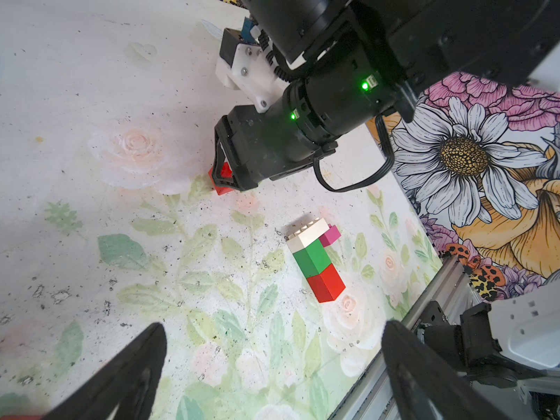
The TCP must translate sideways to align with the red lego brick at column 325, row 283, by 66 millimeters right.
Looking down the gripper's axis, the fingertips are behind the red lego brick at column 325, row 283 by 180 millimeters.
